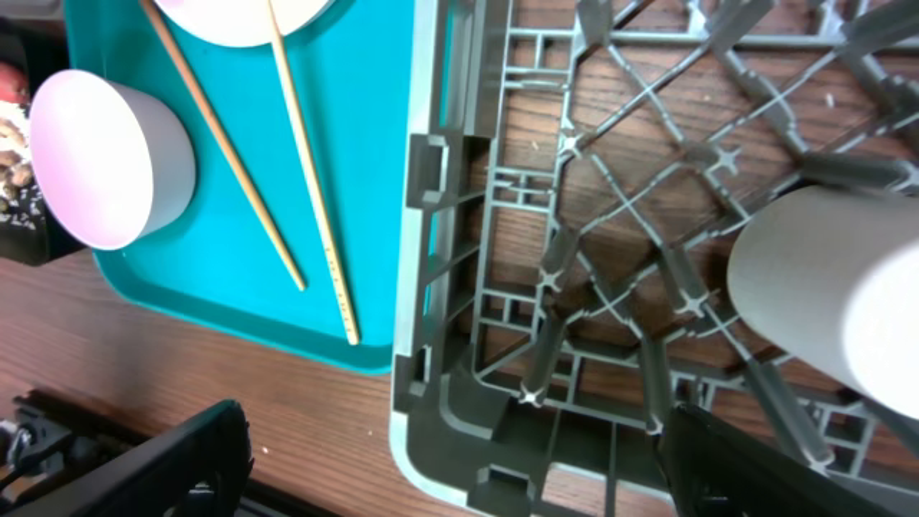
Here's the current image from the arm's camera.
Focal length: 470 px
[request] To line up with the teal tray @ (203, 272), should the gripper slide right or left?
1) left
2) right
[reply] 1
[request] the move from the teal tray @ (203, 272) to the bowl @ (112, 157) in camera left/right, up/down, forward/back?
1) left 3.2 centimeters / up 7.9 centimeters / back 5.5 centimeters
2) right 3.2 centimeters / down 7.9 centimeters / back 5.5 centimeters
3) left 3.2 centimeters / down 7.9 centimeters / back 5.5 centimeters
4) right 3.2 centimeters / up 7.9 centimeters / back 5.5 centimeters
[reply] 1
